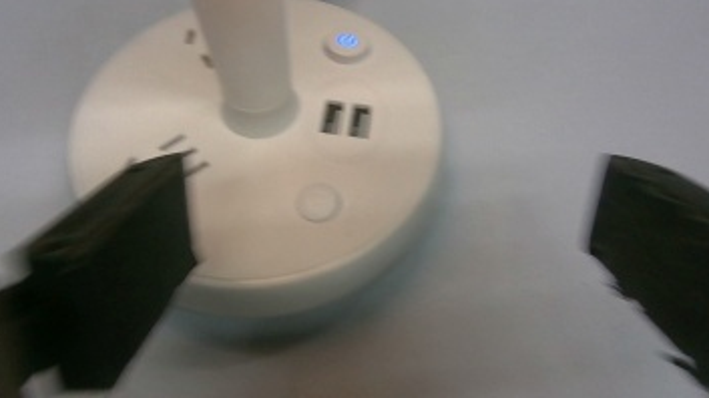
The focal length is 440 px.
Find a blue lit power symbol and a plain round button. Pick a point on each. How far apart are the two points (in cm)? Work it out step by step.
Blue lit power symbol: at (346, 43), depth ≈ 15.5 cm
Plain round button: at (318, 204), depth ≈ 12.3 cm
Offset in the image plane ≈ 5.4 cm
Depth offset = 15.5 - 12.3 = 3.2 cm
Distance = √(offset in the image plane² + depth offset²) = √(5.4² + 3.2²) = 6.3 cm
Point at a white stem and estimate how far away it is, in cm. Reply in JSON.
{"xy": [240, 15], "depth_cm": 10.1}
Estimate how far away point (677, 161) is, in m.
0.174
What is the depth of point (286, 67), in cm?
12.3
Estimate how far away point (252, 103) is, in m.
0.126
